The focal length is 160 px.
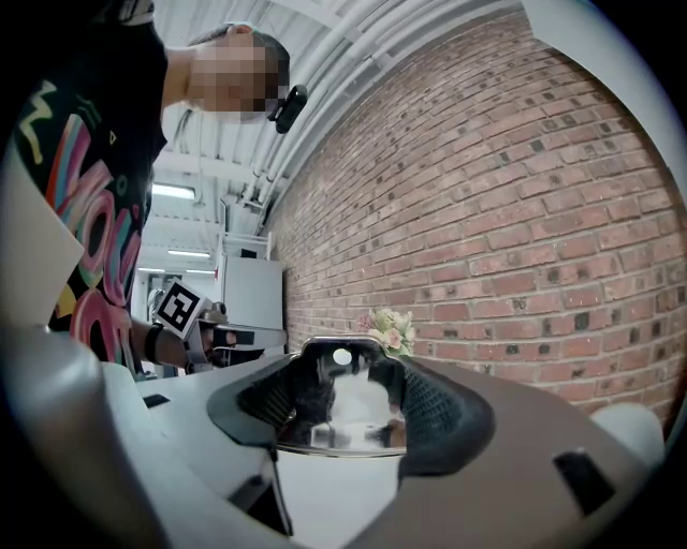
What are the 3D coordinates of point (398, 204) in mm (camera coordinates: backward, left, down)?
(-609, -213, -298)

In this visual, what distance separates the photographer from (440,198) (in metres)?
0.47

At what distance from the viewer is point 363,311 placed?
2.399 ft

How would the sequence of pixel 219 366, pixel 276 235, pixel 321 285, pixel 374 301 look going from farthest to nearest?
pixel 276 235 > pixel 321 285 > pixel 374 301 > pixel 219 366

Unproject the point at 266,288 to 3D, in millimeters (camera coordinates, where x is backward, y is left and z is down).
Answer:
(-1414, 743, 111)

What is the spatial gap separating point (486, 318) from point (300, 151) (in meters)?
2.25

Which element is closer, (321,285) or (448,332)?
(448,332)

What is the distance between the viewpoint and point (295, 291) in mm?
1391

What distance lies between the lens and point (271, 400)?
6.2 cm

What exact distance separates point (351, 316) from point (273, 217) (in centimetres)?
236.0

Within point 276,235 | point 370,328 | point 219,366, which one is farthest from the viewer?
point 276,235

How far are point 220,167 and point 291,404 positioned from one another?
8.885ft

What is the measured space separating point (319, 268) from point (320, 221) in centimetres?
34.7

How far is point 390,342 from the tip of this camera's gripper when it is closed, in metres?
0.26

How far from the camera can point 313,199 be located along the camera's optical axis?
1.24 metres

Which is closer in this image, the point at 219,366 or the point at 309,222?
the point at 219,366

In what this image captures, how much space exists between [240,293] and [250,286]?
102mm

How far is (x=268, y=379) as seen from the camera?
0.206ft

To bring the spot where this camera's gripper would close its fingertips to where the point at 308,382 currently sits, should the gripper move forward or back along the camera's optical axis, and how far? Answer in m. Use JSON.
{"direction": "back", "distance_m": 0.021}

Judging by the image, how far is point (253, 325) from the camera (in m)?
1.29

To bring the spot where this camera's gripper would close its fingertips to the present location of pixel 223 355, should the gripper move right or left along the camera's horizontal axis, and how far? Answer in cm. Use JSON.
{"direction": "left", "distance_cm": 18.0}

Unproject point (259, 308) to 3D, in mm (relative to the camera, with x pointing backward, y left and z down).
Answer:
(-1349, 791, 283)

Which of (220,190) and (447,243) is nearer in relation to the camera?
(447,243)

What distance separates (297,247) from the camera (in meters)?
1.43

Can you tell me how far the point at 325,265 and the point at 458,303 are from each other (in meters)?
0.77

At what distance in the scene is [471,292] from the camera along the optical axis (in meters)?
0.39

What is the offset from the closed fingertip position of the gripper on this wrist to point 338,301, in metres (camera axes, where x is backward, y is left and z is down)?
(-0.777, 0.036, 0.084)
